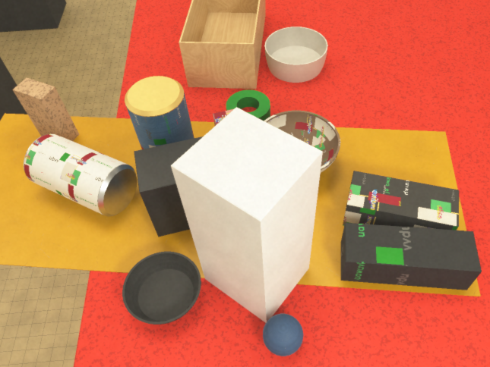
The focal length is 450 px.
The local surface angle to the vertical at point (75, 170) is 68°.
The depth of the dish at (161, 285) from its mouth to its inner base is 0.8 in.
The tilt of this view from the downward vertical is 38°.
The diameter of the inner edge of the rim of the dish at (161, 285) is 3.0 in.
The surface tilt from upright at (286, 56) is 90°.
